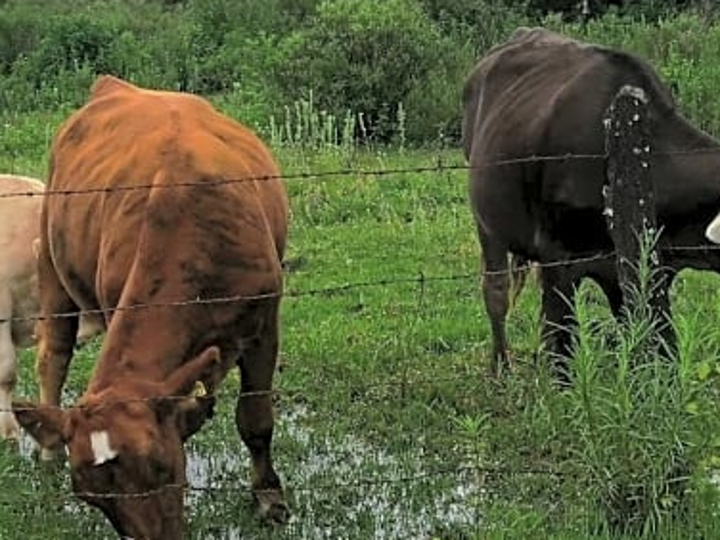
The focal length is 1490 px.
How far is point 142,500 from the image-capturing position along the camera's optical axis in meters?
5.17

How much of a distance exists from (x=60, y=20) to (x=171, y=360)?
64.2 feet

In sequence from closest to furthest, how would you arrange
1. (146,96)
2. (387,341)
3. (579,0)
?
1. (146,96)
2. (387,341)
3. (579,0)

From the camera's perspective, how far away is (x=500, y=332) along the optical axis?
839 centimetres

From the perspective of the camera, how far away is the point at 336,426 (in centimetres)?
756

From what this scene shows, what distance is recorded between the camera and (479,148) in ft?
27.8

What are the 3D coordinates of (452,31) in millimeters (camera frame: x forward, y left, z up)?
(21638, -1323, 3431)

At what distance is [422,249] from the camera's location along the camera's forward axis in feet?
37.5

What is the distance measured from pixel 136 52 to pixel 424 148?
7.94 m

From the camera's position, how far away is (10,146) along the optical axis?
17.2 m

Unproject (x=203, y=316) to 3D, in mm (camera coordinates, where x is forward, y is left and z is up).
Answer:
(5848, 617, -185)

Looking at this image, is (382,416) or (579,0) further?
(579,0)

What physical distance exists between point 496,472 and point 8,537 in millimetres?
2288

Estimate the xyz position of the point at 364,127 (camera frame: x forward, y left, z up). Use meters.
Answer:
(17.59, -0.05, 1.68)

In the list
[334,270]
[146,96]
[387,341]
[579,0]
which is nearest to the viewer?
[146,96]

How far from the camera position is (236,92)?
66.8 ft

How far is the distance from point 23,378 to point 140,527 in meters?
3.42

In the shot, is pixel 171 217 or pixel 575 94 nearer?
pixel 171 217

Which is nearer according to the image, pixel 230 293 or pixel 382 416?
pixel 230 293

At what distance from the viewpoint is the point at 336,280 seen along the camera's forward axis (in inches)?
421

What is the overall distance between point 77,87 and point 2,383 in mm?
14702

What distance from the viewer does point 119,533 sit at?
5.26m

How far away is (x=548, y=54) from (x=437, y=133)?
8.85 m
